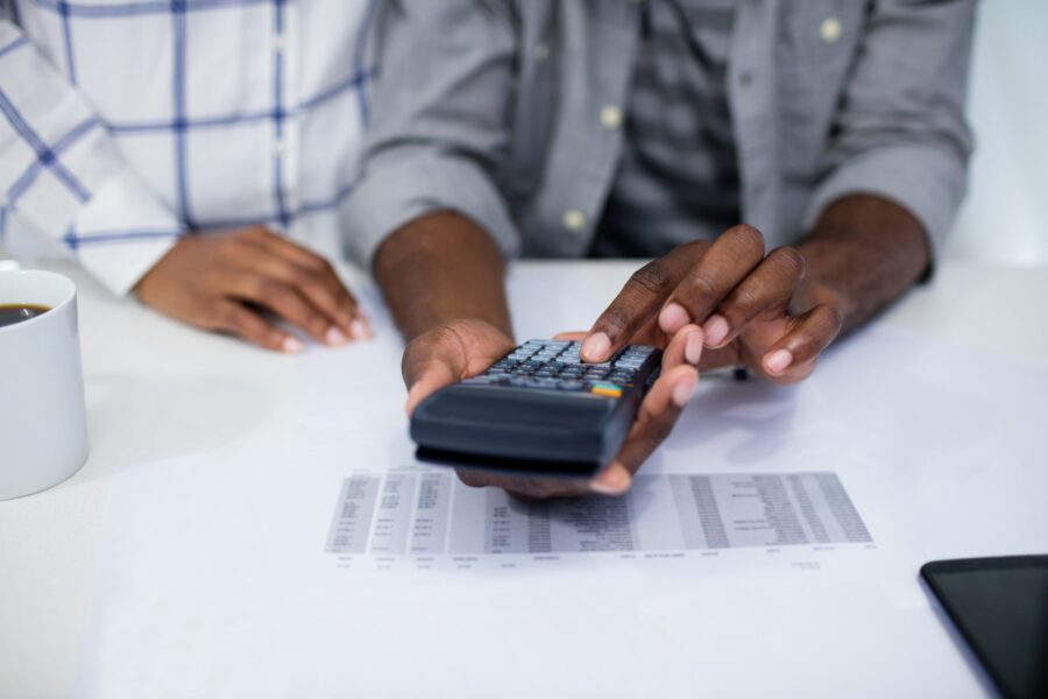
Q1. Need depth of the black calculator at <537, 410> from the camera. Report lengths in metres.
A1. Close to 0.55 metres.

